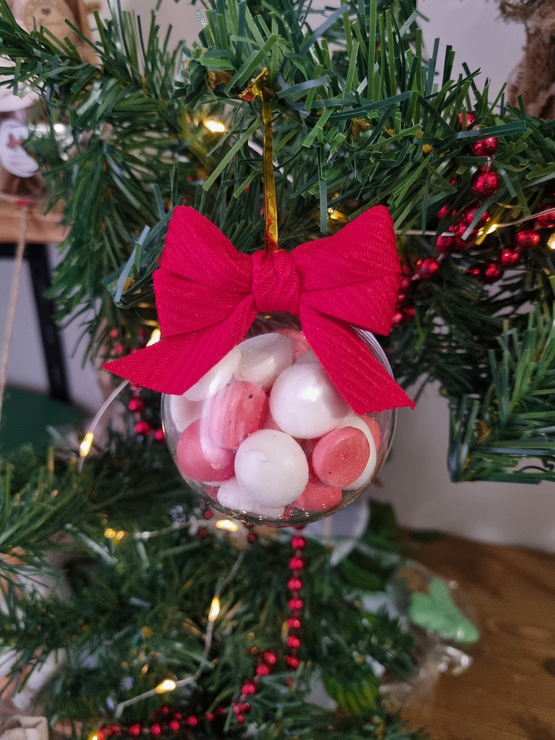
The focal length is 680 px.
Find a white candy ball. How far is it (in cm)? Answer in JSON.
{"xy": [271, 468], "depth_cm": 21.8}
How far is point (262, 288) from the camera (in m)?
0.219
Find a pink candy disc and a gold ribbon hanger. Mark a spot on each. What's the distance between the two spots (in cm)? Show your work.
Pink candy disc: pixel (236, 413), depth ≈ 22.6 cm
Gold ribbon hanger: pixel (265, 158), depth ≈ 22.0 cm
Gap across the image ≈ 8.3 cm
Depth gap = 22.6 - 22.0 = 0.6 cm
Total distance = √(gap across the image² + depth gap²) = √(8.3² + 0.6²) = 8.3 cm
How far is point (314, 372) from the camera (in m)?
0.222
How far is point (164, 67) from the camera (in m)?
0.302
